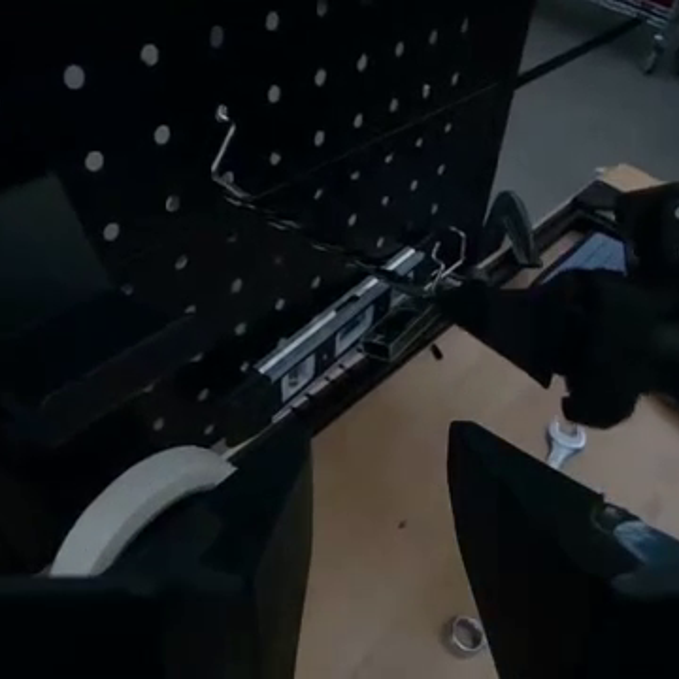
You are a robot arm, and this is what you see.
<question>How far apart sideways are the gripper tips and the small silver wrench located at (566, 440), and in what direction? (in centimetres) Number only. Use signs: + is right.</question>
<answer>17.8</answer>
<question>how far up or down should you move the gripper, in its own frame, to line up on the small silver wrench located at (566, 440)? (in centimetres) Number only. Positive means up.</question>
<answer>-17.4</answer>
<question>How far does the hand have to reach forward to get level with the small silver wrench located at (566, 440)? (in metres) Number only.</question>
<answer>0.322</answer>
